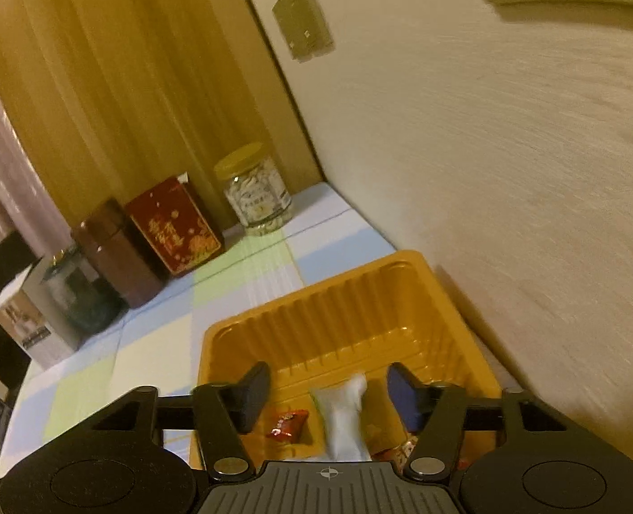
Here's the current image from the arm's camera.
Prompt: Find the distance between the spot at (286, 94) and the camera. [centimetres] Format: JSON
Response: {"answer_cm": 56.3}

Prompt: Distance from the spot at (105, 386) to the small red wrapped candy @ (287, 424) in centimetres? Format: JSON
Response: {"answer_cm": 35.0}

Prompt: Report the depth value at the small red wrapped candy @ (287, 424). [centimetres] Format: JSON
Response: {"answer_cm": 25.0}

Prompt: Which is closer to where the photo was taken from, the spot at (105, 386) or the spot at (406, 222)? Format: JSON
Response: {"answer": "spot at (406, 222)"}

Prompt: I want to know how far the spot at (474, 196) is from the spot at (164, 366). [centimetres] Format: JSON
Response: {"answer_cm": 40.8}

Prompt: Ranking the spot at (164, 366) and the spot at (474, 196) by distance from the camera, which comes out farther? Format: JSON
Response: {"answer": "spot at (164, 366)"}

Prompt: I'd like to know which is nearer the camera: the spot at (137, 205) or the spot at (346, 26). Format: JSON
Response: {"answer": "spot at (346, 26)"}

